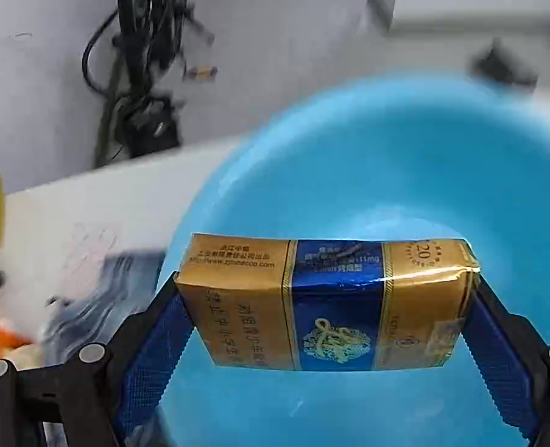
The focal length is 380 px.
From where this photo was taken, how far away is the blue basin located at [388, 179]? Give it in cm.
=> 25.9
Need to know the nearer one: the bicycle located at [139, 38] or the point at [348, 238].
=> point at [348, 238]
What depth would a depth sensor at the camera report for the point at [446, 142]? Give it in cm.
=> 22.4
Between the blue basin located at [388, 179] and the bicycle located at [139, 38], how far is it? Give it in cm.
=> 73.7
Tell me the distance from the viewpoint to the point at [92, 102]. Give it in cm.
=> 128.3
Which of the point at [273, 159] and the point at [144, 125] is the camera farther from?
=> point at [144, 125]
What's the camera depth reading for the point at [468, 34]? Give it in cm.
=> 141.4
